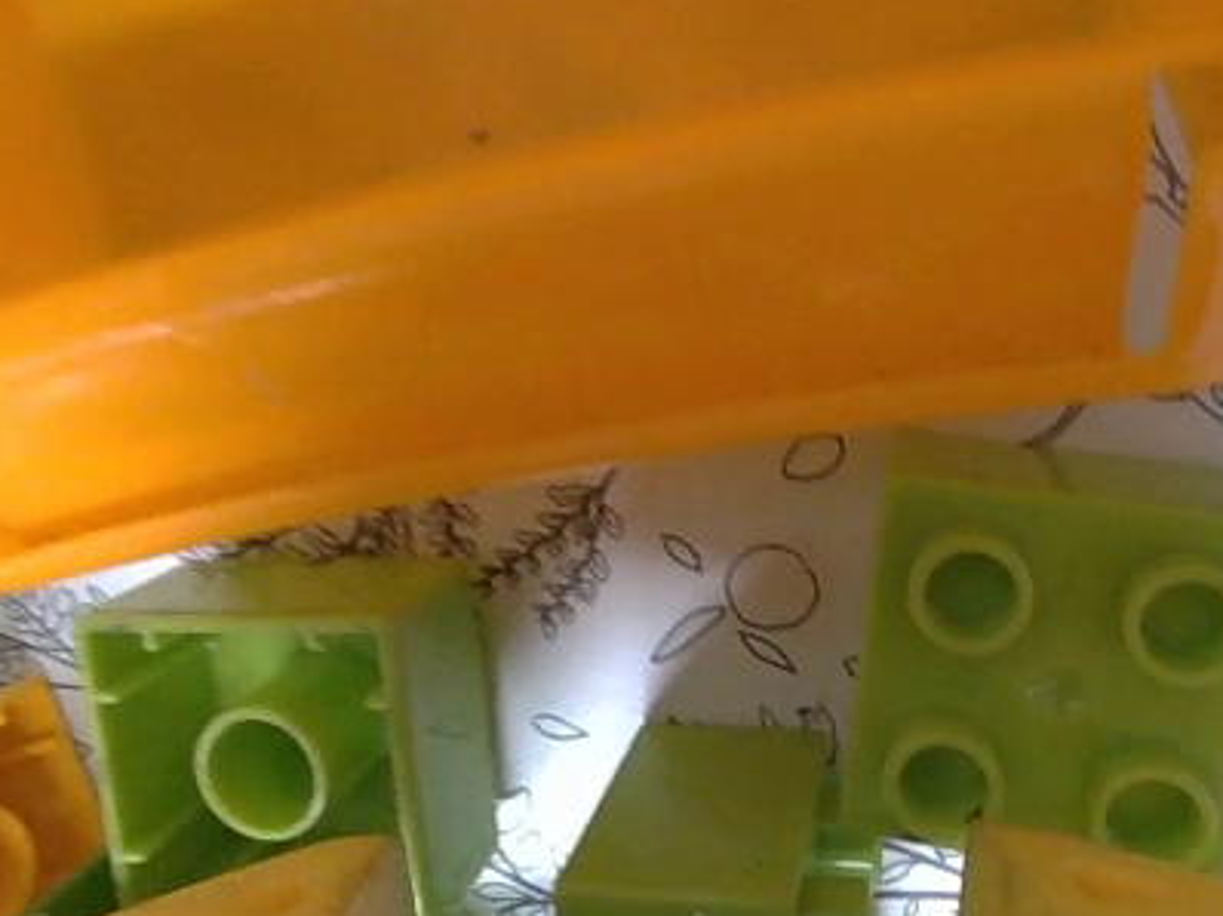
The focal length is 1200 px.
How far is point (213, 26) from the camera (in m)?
0.12
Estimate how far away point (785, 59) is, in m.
0.11
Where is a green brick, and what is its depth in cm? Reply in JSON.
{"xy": [278, 705], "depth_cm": 10.7}
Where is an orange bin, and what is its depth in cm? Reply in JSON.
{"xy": [244, 109], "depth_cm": 11.6}
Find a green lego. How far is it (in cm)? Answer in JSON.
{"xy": [1077, 613], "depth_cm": 9.4}
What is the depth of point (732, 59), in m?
0.11
